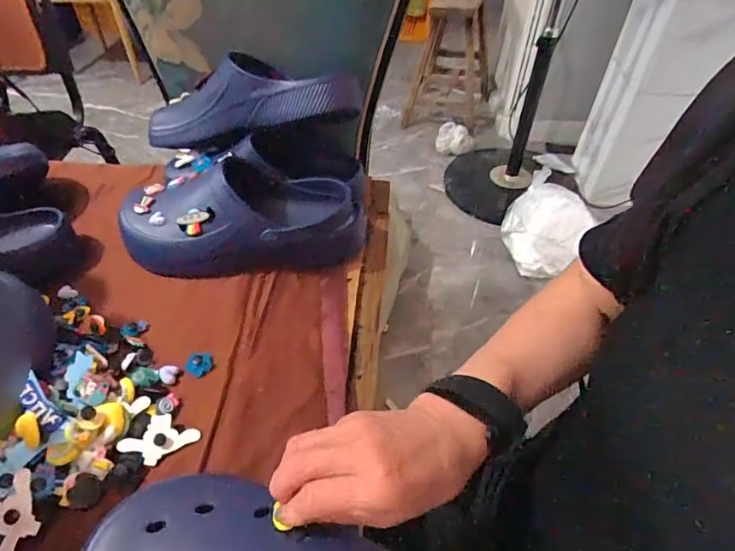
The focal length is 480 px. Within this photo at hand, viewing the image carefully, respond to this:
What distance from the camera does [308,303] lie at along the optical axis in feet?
1.693

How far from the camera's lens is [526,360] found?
1.195 feet

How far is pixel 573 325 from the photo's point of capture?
1.240 ft

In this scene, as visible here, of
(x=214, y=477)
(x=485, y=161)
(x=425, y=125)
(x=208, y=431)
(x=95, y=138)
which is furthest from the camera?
(x=425, y=125)

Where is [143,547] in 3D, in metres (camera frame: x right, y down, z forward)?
(-0.140, 0.170, 0.290)

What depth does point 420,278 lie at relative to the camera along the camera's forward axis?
1.419 metres

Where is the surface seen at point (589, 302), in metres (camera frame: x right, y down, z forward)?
(0.168, 0.021, 0.386)

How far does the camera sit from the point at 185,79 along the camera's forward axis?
0.681 meters

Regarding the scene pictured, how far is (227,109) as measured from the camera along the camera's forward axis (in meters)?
0.563

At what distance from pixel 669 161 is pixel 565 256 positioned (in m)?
1.051

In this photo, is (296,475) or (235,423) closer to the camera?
(296,475)

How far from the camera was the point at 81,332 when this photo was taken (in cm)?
46.8

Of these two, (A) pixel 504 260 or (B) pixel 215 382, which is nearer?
(B) pixel 215 382

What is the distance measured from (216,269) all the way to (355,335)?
0.178 meters

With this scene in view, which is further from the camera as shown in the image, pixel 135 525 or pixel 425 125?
pixel 425 125

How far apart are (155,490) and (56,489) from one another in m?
0.105

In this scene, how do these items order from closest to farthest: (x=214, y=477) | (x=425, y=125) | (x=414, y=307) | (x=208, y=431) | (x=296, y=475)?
(x=296, y=475), (x=214, y=477), (x=208, y=431), (x=414, y=307), (x=425, y=125)

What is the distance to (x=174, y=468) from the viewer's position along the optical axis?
0.389 metres

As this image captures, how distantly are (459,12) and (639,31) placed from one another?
536 mm

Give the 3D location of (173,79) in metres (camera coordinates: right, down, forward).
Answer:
(-0.284, -0.287, 0.681)

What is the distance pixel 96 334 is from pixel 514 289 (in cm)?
111.4

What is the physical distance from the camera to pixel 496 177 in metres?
1.632

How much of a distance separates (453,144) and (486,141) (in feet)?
0.396
